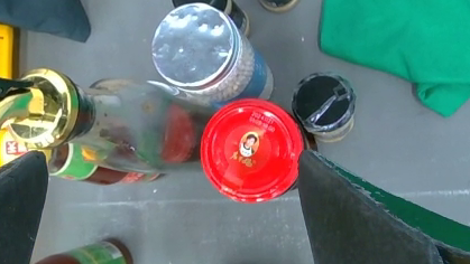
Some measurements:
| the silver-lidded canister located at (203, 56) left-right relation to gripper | Right |
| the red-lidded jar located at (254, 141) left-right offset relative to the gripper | Right by 4.9 cm |
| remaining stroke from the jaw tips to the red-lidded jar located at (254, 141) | 7.7 cm |
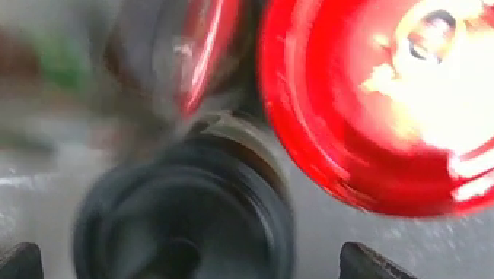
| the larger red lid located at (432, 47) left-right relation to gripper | Right |
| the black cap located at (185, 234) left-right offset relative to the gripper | Left by 0.1 cm |
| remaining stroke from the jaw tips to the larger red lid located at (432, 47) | 1.1 cm |
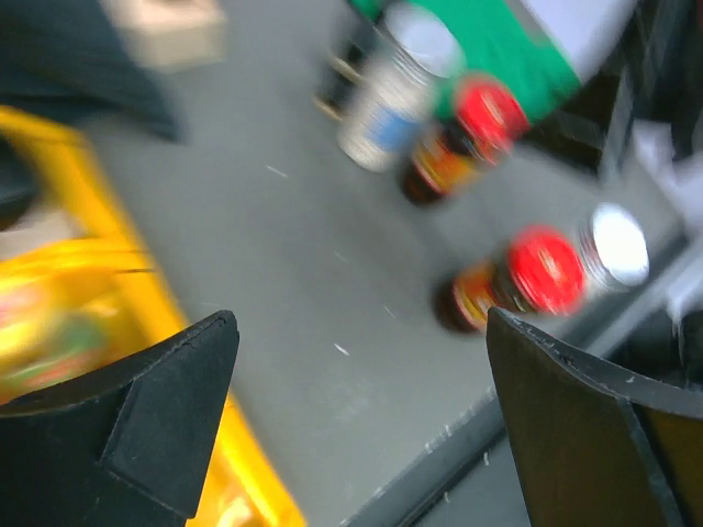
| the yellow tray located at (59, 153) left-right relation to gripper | Left |
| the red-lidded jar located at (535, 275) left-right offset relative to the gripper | Right by 12.8 cm |
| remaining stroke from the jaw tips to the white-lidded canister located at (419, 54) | 25.0 cm |
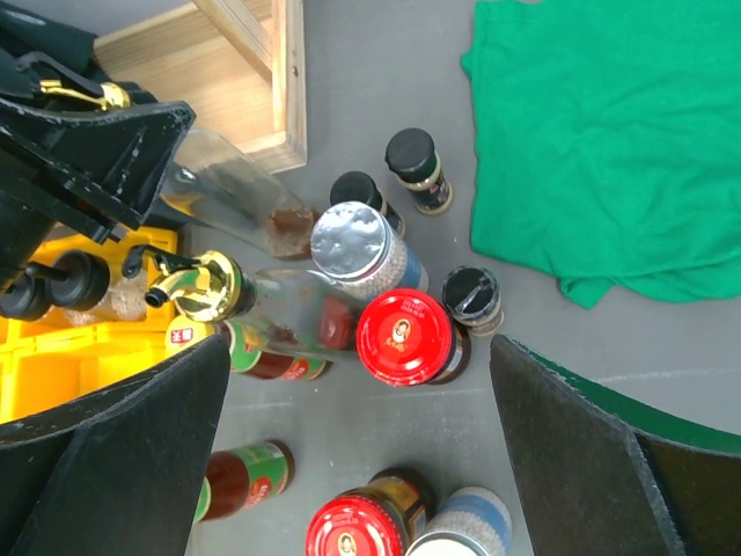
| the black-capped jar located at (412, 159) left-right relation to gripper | Right |
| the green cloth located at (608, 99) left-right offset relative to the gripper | Right by 22.4 cm |
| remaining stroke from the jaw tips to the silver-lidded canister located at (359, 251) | 13.7 cm |
